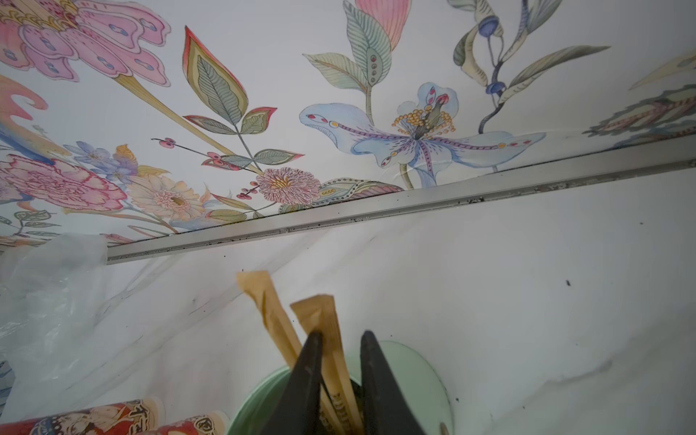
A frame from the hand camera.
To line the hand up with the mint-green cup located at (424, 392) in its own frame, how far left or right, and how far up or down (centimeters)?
The in-plane displacement from the gripper axis to the mint-green cup located at (424, 392) amounts to 8 cm to the right and 15 cm down.
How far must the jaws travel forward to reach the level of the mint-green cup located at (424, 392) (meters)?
In the pointing direction, the distance still to close between the jaws and the mint-green cup located at (424, 392) is 0.07 m.
